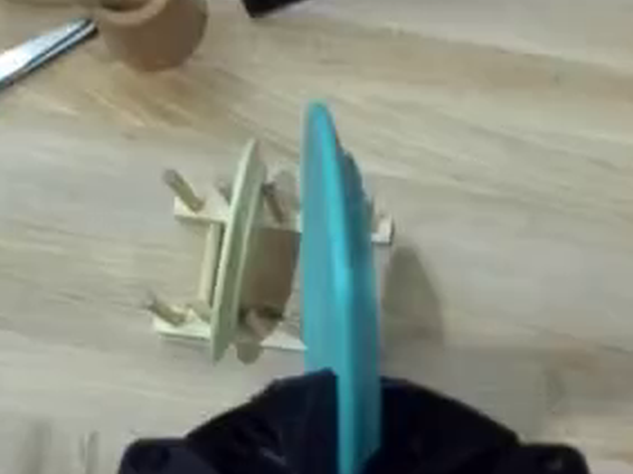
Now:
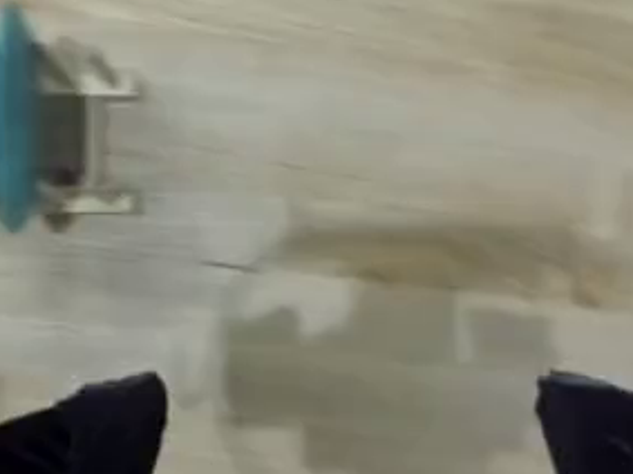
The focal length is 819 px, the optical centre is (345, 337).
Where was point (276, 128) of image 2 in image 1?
[536, 292]
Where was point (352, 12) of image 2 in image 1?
[625, 178]
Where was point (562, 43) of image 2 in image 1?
out of view
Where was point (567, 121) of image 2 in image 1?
out of view
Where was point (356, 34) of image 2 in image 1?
[628, 201]
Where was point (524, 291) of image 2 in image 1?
out of view
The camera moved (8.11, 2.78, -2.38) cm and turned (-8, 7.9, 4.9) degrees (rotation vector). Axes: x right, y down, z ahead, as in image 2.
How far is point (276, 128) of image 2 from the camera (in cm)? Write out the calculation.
In image 1: (536, 292)
Lens distortion: small
Corrected for the turn = (536, 292) rotated by (8, -7.9, -4.9) degrees = (413, 166)
Shift in x = 413 - 276 = 137 px
Pixels from centre = 413 - 345 = 68 px
Depth = (focal length × move right - pixels from centre × move ahead) / shift = (819 × 8.11 - 68 × (-2.38)) / 137 = (6642.09 - (-161.84)) / 137 = 6803.93 / 137 = 49.7 cm
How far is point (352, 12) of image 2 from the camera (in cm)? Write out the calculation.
In image 1: (625, 178)
Lens distortion: small
Corrected for the turn = (625, 178) rotated by (8, -7.9, -4.9) degrees = (493, 44)
Shift in x = 493 - 352 = 141 px
Pixels from centre = 493 - 345 = 148 px
Depth = (focal length × move right - pixels from centre × move ahead) / shift = (819 × 8.11 - 148 × (-2.38)) / 141 = (6642.09 - (-352.24)) / 141 = 6994.33 / 141 = 49.6 cm
